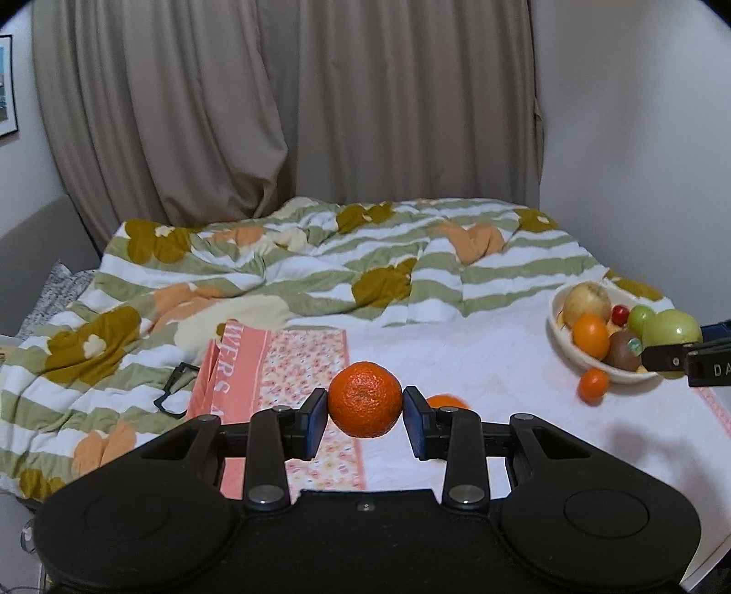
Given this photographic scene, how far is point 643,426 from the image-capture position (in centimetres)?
27.8

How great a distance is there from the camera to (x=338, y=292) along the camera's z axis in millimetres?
833

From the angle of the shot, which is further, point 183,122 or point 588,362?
point 183,122

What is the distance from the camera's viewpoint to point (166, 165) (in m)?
1.09

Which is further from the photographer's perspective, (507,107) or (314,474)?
(507,107)

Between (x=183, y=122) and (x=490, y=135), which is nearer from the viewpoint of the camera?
(x=183, y=122)

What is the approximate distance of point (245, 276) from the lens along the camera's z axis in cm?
92.2

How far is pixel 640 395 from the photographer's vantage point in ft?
1.02

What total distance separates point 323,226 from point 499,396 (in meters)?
0.93

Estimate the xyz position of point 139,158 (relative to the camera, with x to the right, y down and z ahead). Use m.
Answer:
(-0.947, -0.668, 1.076)

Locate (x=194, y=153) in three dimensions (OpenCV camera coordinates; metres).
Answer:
(-0.662, -0.639, 1.090)

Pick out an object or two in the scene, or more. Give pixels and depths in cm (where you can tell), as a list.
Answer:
- apple [670, 327]
- small mandarin [364, 399]: 14.1 cm
- bowl [558, 332]: 37.0 cm

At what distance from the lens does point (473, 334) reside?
431 millimetres

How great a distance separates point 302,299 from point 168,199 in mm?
882

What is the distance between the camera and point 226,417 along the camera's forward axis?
35.2 cm

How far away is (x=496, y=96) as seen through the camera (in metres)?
1.18

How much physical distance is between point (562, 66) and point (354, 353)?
1355 millimetres

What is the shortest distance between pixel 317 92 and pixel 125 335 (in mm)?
1085
